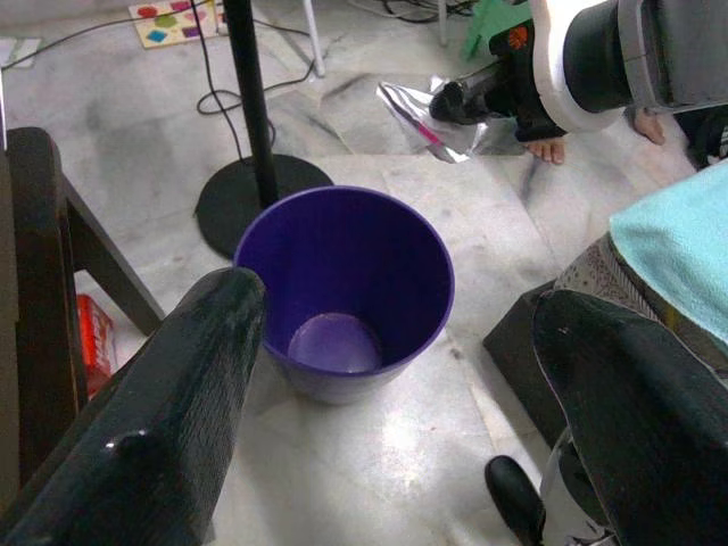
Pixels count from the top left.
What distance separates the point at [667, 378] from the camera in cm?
6.5
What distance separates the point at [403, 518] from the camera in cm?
71.4
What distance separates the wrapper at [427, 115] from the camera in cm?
27.9
